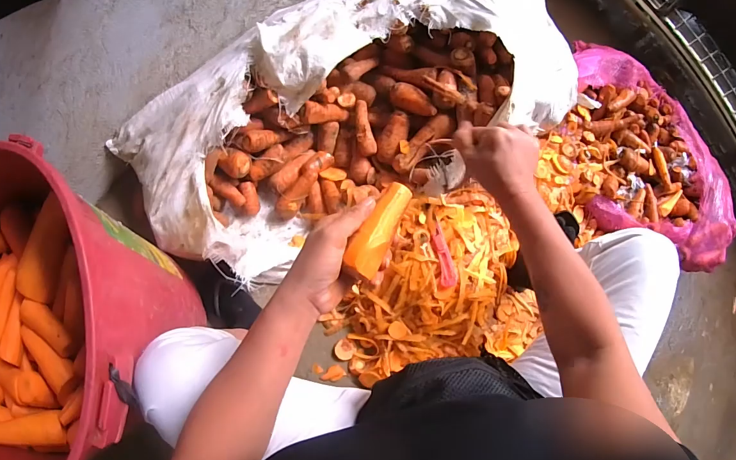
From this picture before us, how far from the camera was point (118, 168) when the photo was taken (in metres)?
0.796

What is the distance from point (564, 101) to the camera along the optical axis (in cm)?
83.3

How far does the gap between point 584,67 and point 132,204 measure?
49.87 inches

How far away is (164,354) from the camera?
363 mm

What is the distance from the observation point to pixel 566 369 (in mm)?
347

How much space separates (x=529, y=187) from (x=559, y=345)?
181 mm

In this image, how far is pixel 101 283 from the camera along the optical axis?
0.320m

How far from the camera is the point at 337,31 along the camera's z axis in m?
0.741

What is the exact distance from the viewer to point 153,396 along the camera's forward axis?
1.099 ft

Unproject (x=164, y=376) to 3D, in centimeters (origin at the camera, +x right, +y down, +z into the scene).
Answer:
(-20.9, 14.6, 34.3)

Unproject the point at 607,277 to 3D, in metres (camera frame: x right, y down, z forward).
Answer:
(0.322, 0.057, 0.454)

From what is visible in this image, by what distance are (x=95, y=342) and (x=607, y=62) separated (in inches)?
51.68

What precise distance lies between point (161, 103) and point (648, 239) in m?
0.901

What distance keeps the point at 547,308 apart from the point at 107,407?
0.453m

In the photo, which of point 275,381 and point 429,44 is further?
point 429,44

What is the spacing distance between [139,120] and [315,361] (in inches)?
25.89

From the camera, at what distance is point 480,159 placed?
0.432 metres

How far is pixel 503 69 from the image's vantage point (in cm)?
83.1

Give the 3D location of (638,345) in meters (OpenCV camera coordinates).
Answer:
(0.360, 0.143, 0.411)
